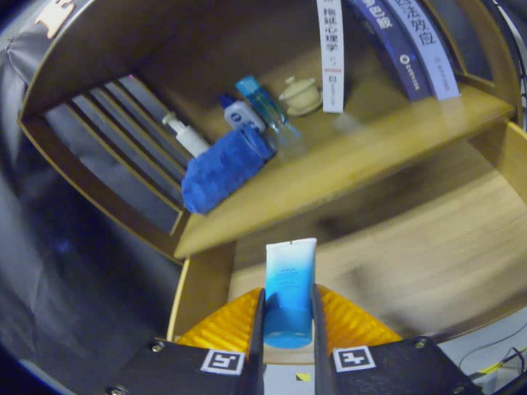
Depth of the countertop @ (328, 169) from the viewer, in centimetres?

28cm.

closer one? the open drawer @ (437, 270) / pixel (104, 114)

The open drawer @ (437, 270).

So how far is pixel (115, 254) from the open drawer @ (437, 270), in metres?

0.76m.

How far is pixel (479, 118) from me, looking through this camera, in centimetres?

17cm.

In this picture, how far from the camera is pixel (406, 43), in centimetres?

19cm.

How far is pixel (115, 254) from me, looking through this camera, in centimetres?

59cm.

